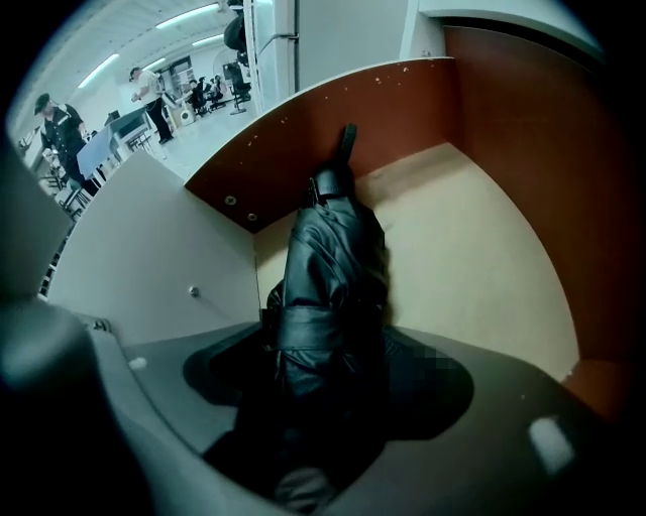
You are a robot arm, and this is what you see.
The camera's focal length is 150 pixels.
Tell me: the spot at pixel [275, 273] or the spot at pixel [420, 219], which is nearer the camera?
spot at pixel [420, 219]

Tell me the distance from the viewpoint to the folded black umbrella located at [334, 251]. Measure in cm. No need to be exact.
8

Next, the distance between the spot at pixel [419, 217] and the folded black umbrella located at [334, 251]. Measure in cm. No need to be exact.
9

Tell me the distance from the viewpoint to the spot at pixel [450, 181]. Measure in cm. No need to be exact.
11

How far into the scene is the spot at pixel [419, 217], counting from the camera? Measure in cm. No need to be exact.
11

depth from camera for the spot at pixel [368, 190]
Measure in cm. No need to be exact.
14

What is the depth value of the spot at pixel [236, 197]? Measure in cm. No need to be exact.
13

